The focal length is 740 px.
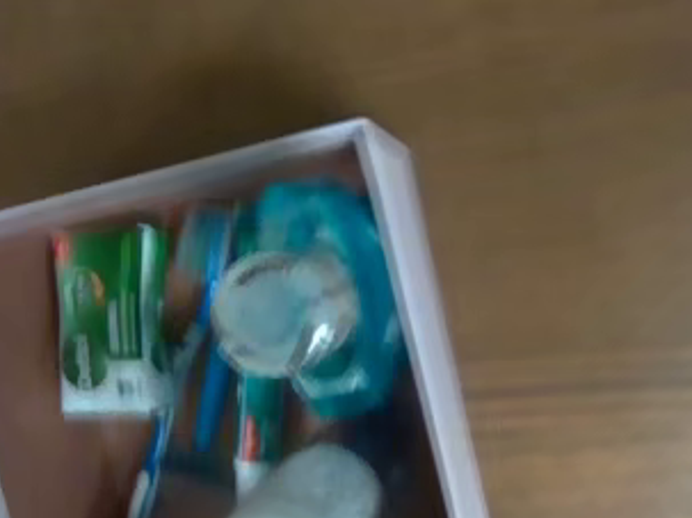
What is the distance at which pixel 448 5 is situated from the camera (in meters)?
0.349

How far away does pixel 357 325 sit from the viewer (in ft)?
0.755

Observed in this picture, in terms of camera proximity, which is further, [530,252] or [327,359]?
[530,252]

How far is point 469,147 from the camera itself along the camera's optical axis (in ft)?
1.145

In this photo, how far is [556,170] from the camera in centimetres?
34.0

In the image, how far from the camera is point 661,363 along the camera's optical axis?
330mm

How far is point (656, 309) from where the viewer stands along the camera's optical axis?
330mm

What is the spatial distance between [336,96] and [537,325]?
0.477ft

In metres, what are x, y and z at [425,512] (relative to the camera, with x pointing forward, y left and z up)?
(0.347, -0.039, -0.122)

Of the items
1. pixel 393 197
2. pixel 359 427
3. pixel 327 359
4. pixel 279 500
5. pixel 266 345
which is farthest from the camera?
pixel 359 427

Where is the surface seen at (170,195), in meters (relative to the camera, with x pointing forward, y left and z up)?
(0.347, 0.078, 0.028)

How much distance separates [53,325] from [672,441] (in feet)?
1.027

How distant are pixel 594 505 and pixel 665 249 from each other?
127 millimetres

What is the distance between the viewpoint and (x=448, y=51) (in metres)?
0.350

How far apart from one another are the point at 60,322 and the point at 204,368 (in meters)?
0.082

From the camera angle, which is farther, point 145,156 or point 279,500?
point 145,156

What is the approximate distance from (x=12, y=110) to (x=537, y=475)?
12.79 inches

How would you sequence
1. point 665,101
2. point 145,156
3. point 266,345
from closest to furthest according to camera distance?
point 266,345
point 665,101
point 145,156

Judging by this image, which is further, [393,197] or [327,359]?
[393,197]

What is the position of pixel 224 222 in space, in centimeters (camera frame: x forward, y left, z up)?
(36.3, 5.6, 1.7)

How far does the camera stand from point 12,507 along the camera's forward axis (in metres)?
0.337

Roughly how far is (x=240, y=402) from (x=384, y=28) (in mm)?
191

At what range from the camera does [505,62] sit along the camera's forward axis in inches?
13.53
